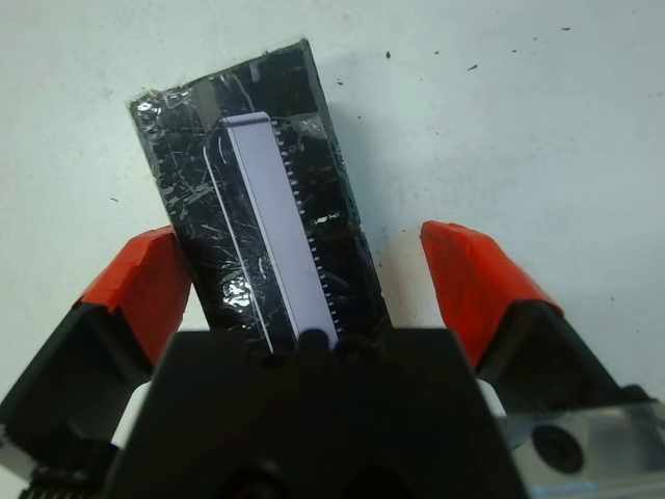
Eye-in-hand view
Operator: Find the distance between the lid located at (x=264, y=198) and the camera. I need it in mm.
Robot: The lid located at (x=264, y=198) sits about 95mm away.
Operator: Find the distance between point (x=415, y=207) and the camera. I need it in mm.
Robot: Point (x=415, y=207) sits about 122mm away.
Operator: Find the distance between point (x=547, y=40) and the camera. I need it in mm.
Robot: Point (x=547, y=40) sits about 112mm away.
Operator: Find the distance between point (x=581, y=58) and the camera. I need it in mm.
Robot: Point (x=581, y=58) sits about 111mm away.
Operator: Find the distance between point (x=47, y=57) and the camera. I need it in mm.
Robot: Point (x=47, y=57) sits about 136mm away.
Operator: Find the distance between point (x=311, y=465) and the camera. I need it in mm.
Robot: Point (x=311, y=465) sits about 41mm away.
